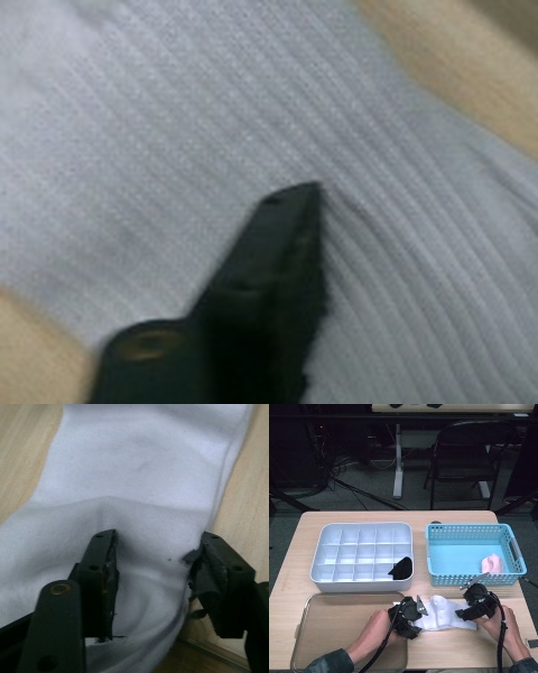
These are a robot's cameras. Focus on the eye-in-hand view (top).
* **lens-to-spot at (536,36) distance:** 11.2 cm
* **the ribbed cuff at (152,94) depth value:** 10.5 cm
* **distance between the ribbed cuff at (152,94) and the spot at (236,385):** 5.2 cm
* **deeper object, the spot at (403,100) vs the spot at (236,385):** the spot at (403,100)
